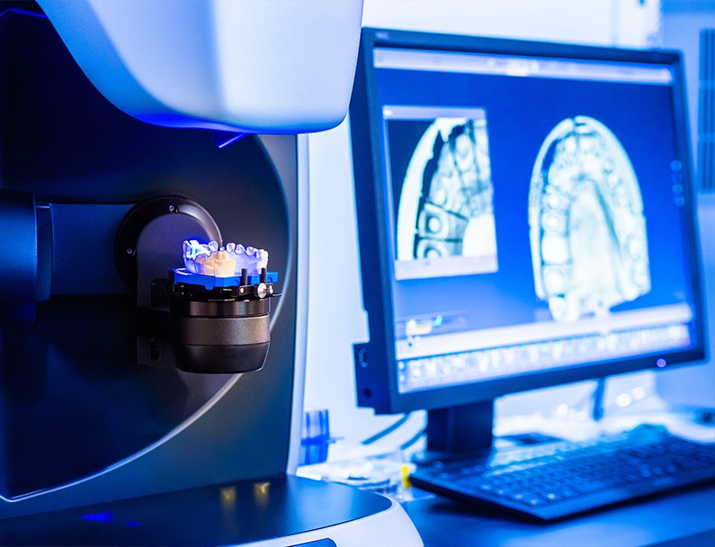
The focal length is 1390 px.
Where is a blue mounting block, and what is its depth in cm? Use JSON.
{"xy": [220, 281], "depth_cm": 101.8}
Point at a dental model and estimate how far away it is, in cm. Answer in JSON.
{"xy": [222, 259], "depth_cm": 102.3}
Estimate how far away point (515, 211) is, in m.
1.40
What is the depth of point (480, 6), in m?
1.64
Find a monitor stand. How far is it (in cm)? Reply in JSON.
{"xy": [460, 429], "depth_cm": 142.3}
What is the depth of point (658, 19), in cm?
180.0
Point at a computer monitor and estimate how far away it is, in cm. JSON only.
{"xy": [519, 219], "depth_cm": 140.6}
